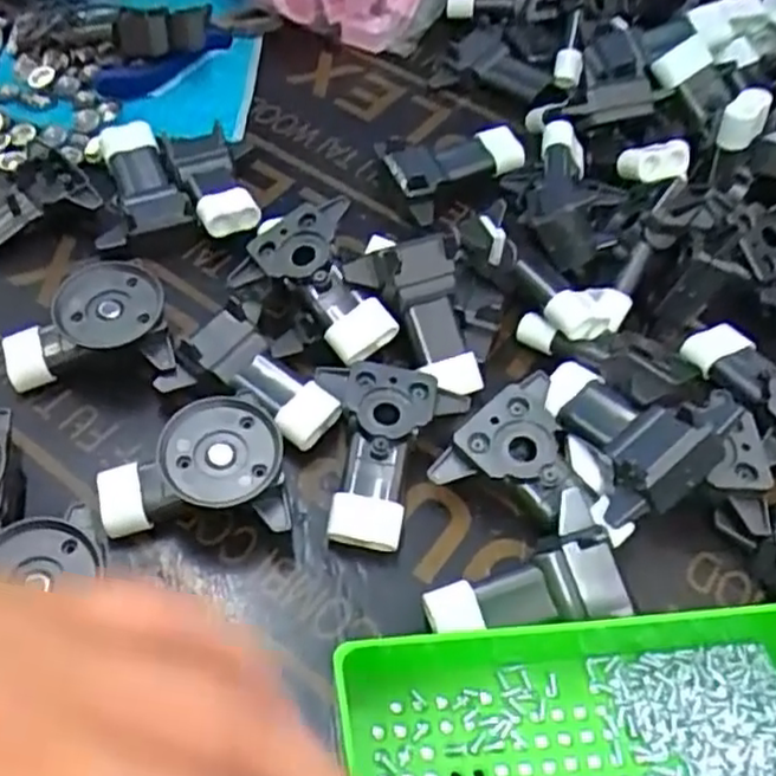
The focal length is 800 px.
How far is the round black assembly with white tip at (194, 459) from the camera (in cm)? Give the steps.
Endpoints: (96, 476), (283, 476)
Actual size ≈ 6.6 cm
Size in the image = 283 - 96 = 187 px
Distance = focal length · actual size / size in the image = 800 · 6.6 / 187 = 28.2 cm
